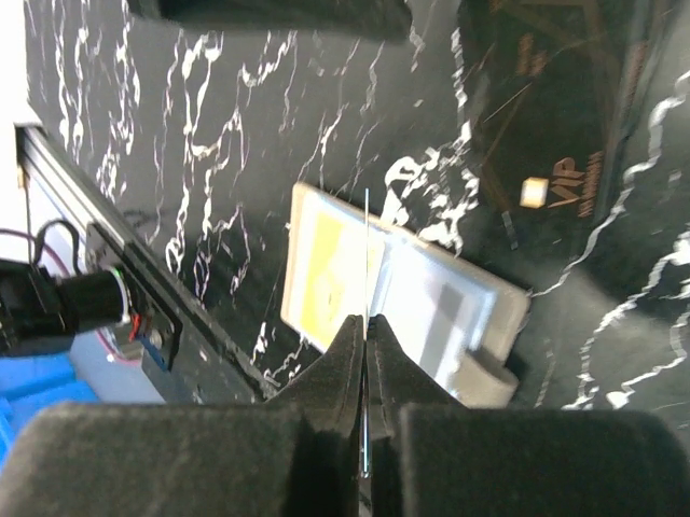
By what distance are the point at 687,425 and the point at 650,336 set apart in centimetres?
3.8

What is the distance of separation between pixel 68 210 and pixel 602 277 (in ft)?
2.04

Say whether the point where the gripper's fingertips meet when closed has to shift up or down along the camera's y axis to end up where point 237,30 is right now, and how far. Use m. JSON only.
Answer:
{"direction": "up", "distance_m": 0.096}

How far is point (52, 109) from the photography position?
0.58 meters

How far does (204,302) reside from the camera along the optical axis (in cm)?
42.0

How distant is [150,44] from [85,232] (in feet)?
0.91

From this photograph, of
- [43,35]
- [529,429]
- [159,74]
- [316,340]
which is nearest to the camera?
[529,429]

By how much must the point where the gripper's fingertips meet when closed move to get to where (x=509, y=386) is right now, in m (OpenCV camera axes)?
(0.070, 0.039, 0.063)

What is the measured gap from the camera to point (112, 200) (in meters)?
0.51

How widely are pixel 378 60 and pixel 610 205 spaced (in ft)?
0.45

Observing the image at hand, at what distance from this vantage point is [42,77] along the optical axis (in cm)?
57.7

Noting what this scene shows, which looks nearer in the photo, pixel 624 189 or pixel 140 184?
pixel 624 189

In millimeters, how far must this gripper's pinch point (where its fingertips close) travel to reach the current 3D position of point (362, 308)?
123

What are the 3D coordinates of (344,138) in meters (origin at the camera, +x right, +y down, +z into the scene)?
(0.000, -0.070, 0.273)

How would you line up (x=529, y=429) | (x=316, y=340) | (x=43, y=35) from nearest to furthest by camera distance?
(x=529, y=429) < (x=316, y=340) < (x=43, y=35)

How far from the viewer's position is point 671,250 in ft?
0.56

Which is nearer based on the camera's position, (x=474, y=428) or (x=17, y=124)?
(x=474, y=428)

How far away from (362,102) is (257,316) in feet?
0.62

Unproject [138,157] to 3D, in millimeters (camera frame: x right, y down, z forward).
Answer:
(-194, -95, 452)

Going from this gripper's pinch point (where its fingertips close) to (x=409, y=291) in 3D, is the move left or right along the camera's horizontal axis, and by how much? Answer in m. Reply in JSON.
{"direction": "right", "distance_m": 0.028}

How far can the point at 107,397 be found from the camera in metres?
0.65

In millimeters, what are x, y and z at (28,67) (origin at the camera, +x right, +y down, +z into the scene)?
(-394, -239, 604)

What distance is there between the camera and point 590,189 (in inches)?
7.25

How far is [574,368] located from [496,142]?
10.9cm

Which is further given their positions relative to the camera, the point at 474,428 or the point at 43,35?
the point at 43,35

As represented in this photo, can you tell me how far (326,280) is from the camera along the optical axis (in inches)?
11.38

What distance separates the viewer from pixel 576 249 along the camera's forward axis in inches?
7.71
